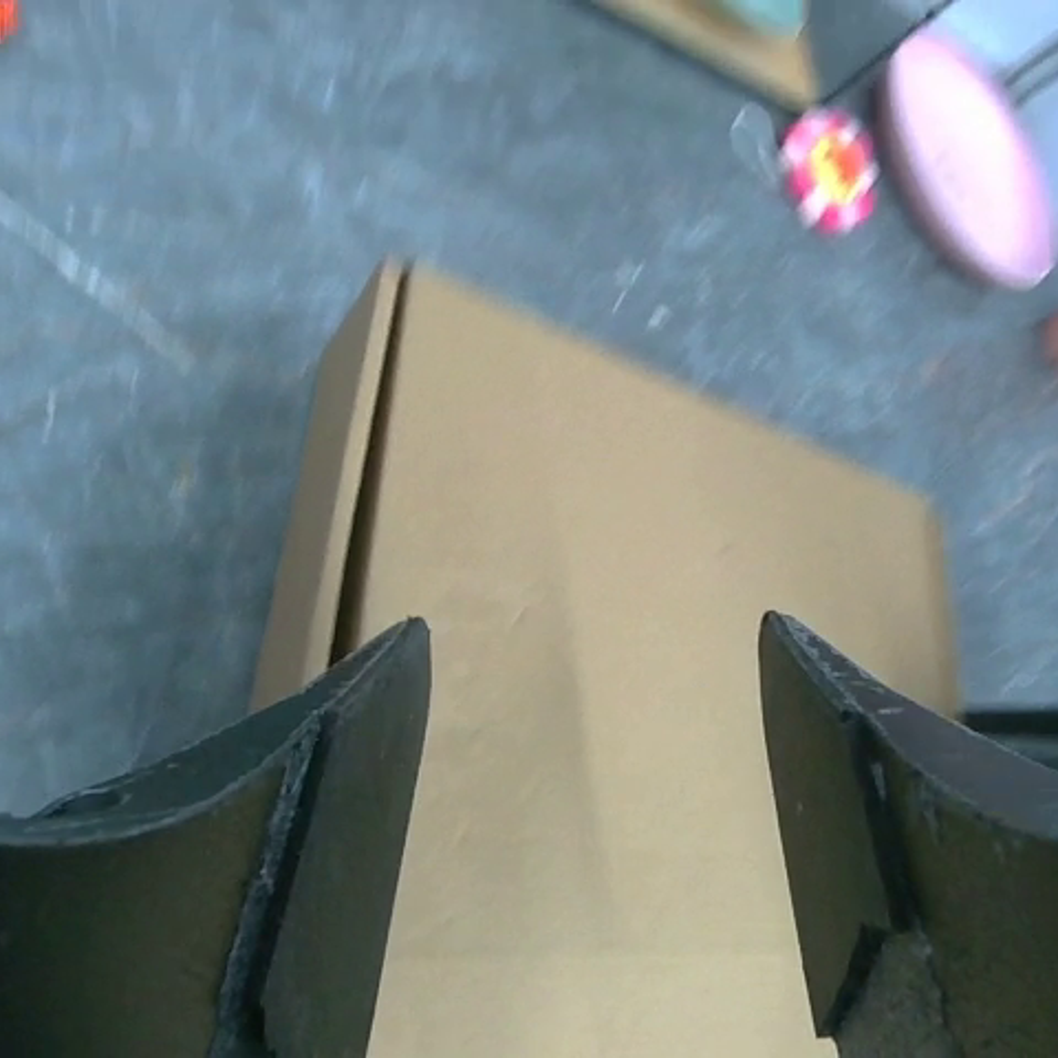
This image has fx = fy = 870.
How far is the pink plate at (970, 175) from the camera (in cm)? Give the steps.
Real size ≈ 19.5 cm
Edges: (904, 42), (1028, 288)
Size in pixels = √((1028 − 904)² + (288 − 42)²) = 275 px
Distance from the camera = focal length × real size ÷ size in pixels = 870 × 19.5 ÷ 275 = 61.7 cm
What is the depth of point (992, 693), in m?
0.485
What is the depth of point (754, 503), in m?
0.310
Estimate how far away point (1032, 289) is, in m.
0.679
